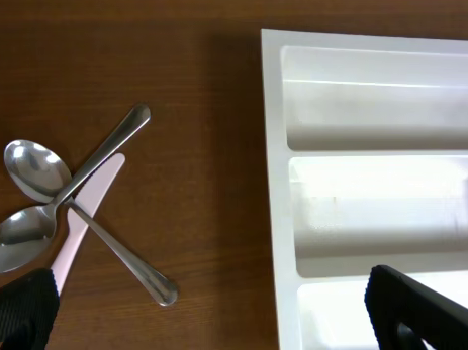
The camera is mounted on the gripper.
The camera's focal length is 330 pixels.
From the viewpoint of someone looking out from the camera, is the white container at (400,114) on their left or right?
Right.
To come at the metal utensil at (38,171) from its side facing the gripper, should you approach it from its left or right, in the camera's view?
Right.
